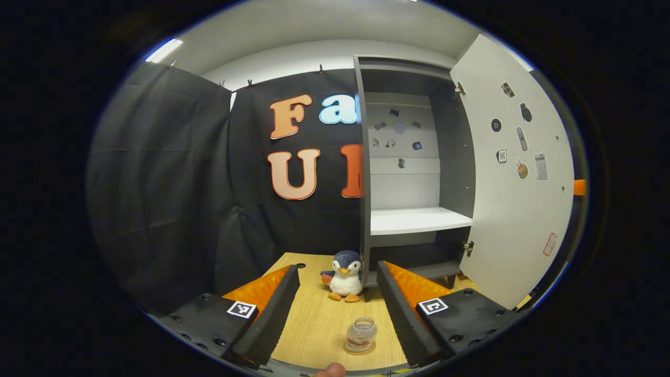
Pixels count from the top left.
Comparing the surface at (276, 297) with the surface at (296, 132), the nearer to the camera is the surface at (276, 297).
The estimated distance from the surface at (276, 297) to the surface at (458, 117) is 27.8 inches.
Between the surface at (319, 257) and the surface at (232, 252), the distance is 21.7 inches.
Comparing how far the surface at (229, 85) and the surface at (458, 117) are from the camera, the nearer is the surface at (458, 117).
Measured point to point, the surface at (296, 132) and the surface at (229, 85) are 36.6 inches apart.
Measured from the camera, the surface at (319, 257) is 36.2 inches away.
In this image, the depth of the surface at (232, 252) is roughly 32.6 inches.
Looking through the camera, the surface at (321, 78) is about 35.0 inches away.
